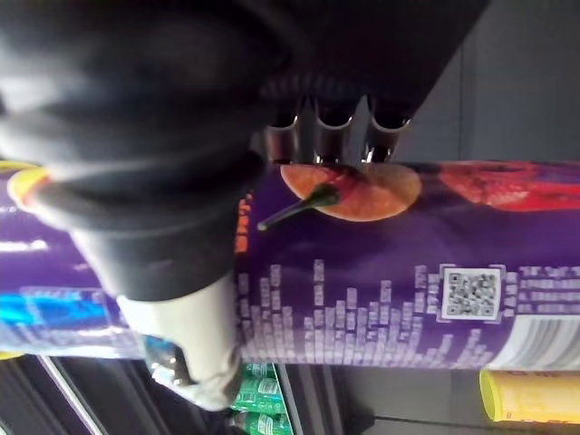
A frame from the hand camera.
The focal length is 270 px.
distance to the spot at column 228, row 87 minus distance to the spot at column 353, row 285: -0.04 m
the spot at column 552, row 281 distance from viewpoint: 0.08 m
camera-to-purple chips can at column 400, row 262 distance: 0.08 m
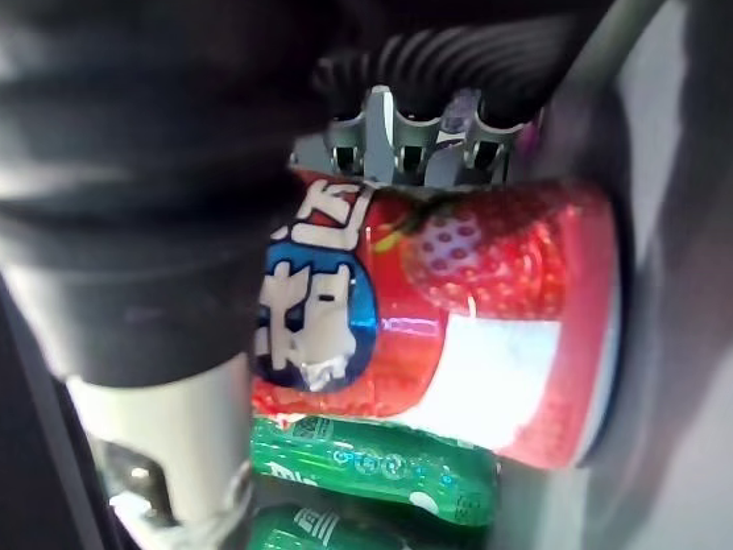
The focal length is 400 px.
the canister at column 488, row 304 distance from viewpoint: 0.09 m
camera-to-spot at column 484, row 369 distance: 0.09 m
